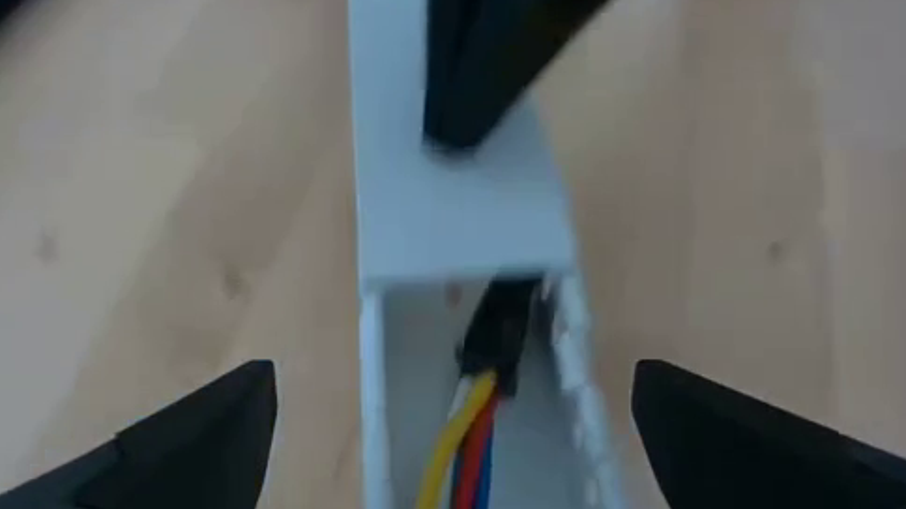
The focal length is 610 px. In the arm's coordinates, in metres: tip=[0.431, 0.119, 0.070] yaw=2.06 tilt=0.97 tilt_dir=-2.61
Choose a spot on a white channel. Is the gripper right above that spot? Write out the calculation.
White channel: pixel (450, 221)
Where the gripper would land: (462, 480)
Gap right in the image ≈ -0.001 m
Gap up in the image ≈ 0.054 m
Image right, in the arm's axes = (cos(yaw), sin(yaw)) = (cos(2.06), sin(2.06)) = (-0.470, 0.883)
Image up, in the arm's axes = (-sin(yaw), cos(yaw)) = (-0.883, -0.470)
Move = gap right × image right + gap up × image up = -0.001 × (-0.470, 0.883) + 0.054 × (-0.883, -0.470) = (-0.047, -0.026) m
Target = tip + move = (0.431, 0.119) + (-0.047, -0.026) = (0.384, 0.093) m
Length of the move = √((-0.047)² + (-0.026)²) = 0.054 m
Lined up (within 0.02 m)? 0.054 ≥ 0.02, so no
